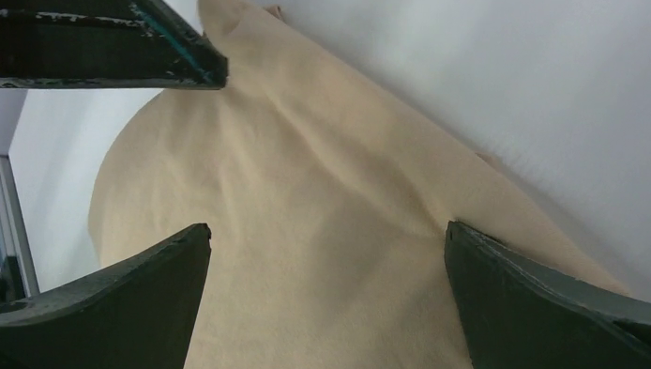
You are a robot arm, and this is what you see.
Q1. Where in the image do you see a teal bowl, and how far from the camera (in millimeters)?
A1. No teal bowl in this image

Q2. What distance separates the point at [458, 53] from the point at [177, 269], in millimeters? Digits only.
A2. 133

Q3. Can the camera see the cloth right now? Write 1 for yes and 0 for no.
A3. 1

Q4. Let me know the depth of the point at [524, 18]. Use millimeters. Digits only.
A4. 148

